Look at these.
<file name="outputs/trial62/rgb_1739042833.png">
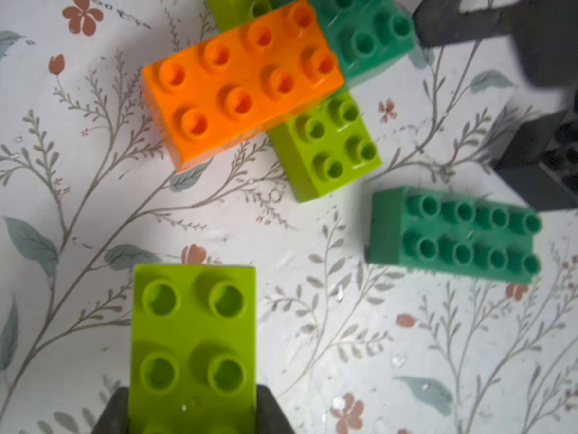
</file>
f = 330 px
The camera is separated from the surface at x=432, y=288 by 17.3 centimeters.
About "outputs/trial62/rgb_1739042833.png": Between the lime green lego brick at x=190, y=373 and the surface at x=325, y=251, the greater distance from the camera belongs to the surface at x=325, y=251.
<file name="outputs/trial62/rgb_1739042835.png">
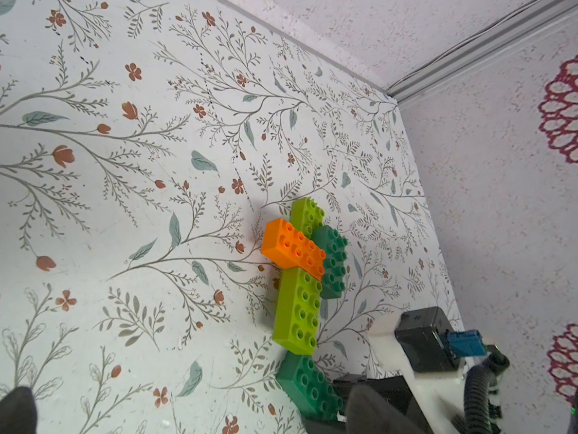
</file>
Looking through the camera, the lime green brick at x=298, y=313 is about 29.7 centimeters away.
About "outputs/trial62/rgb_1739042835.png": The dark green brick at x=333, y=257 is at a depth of 35.7 centimeters.
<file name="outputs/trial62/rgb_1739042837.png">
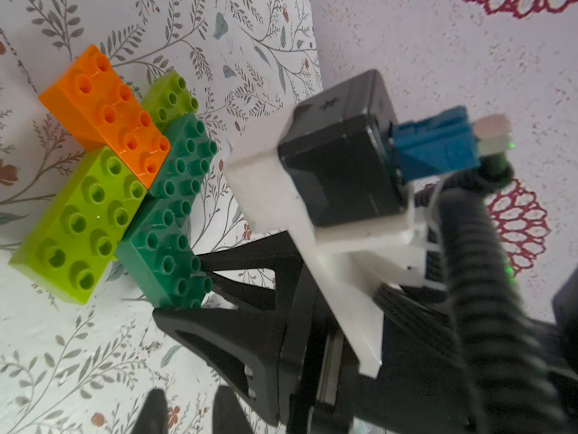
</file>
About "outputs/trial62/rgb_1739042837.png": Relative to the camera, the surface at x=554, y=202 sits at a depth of 57.0 centimeters.
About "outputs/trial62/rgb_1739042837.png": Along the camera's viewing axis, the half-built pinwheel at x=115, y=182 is 14.2 centimeters out.
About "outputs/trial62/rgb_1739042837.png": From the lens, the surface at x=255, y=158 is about 9.1 centimeters away.
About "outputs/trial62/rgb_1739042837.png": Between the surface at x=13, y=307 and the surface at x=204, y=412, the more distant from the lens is the surface at x=204, y=412.
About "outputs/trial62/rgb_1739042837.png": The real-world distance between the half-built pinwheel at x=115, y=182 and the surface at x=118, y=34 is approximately 11.1 centimeters.
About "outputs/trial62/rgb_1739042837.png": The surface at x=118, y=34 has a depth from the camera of 19.2 centimeters.
